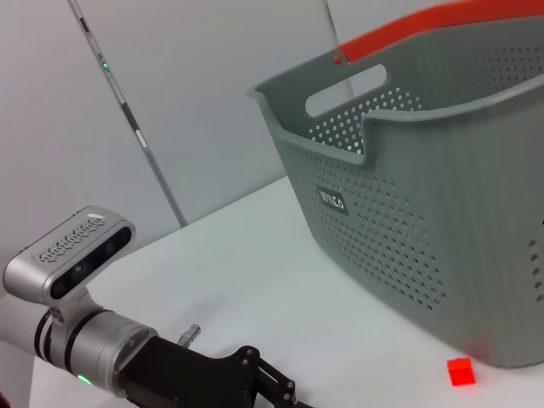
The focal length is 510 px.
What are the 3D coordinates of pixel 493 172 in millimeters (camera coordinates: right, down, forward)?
(118, -19, 284)

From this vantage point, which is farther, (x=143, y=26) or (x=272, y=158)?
(x=272, y=158)

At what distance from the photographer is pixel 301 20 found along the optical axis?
83.5 centimetres

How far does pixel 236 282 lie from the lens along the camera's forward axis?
621 mm

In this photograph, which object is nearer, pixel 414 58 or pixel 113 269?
pixel 414 58

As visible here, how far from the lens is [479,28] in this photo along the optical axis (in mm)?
564

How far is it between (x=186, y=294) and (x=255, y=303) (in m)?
0.12

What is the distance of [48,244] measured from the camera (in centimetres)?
40.1

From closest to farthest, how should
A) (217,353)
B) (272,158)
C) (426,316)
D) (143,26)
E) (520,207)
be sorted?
(520,207) → (426,316) → (217,353) → (143,26) → (272,158)

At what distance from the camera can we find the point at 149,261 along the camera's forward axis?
0.78 metres

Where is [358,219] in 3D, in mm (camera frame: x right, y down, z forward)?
(67, 11, 429)

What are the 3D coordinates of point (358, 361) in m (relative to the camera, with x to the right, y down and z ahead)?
(0.067, 0.128, 0.427)

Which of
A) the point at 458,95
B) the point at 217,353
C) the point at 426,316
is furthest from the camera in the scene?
the point at 458,95

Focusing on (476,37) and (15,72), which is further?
(15,72)

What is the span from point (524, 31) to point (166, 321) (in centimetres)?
49.1

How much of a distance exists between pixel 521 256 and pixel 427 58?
386mm

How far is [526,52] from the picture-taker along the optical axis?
522 mm

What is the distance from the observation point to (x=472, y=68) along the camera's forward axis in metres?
0.60

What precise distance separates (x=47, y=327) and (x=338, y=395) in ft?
0.77

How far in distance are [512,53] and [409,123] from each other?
32.3 cm

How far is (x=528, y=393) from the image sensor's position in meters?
0.34

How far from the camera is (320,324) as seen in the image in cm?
49.0

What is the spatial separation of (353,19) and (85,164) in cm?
49.0
